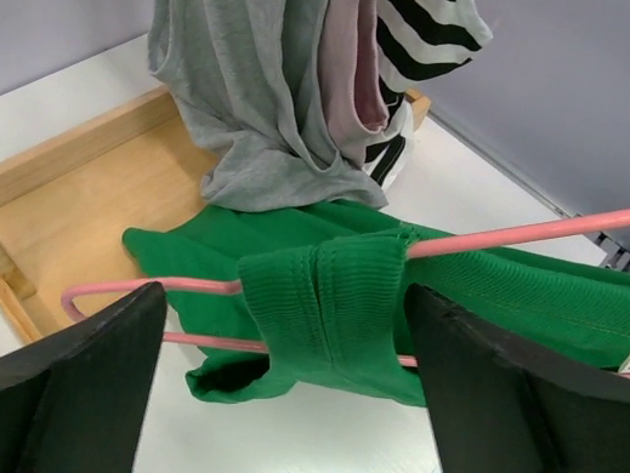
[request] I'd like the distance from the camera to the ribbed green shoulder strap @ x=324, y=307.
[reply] 14.0 centimeters
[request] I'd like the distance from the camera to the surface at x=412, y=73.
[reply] 43.0 centimeters
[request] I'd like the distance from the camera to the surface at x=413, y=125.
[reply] 61.2 centimeters
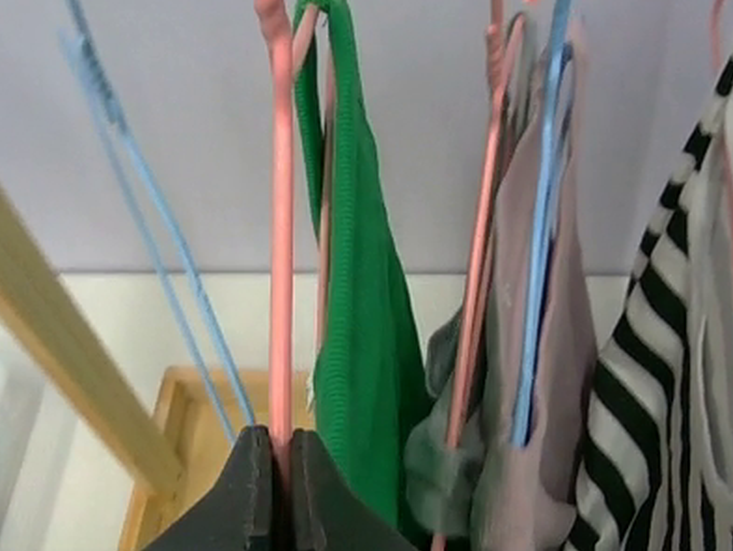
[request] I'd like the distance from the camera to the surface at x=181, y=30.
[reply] 60.4 centimeters
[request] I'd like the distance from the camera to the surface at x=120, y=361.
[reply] 79.1 centimeters
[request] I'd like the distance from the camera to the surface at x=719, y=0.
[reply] 55.7 centimeters
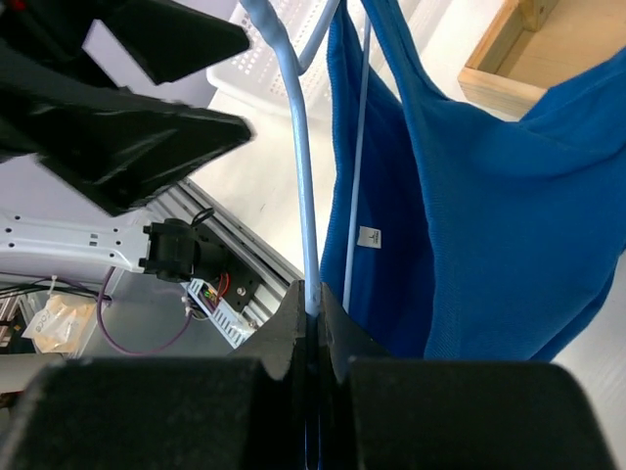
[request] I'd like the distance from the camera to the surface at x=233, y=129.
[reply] 19.3 centimeters
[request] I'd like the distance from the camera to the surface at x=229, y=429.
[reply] 3.0 centimeters
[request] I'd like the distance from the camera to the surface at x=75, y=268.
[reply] 80.6 centimeters
